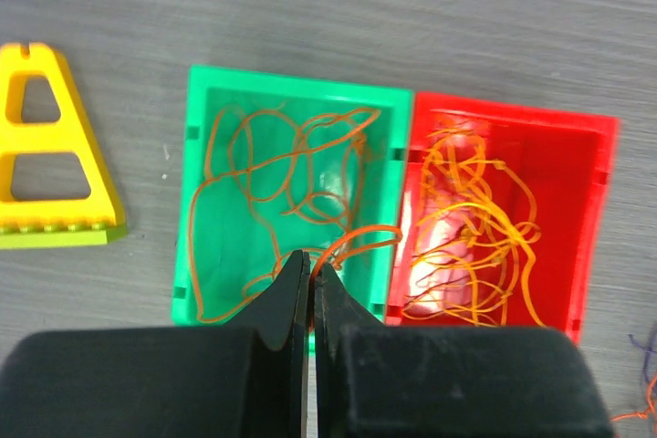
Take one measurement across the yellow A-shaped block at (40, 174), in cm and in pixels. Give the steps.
Physical size ≈ 13.5 cm
Opposite edges: (37, 43), (43, 246)
Apparent size = √((43 − 37)² + (246 − 43)²) = 203 px
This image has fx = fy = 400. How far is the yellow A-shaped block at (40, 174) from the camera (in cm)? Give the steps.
Distance = focal length × physical size ÷ apparent size = 400 × 13.5 ÷ 203 = 26.6 cm
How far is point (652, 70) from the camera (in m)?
0.296
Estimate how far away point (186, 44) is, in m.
0.278
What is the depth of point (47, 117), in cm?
27.8
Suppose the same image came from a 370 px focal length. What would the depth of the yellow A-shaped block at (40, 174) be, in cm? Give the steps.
Distance = focal length × physical size ÷ apparent size = 370 × 13.5 ÷ 203 = 24.6 cm
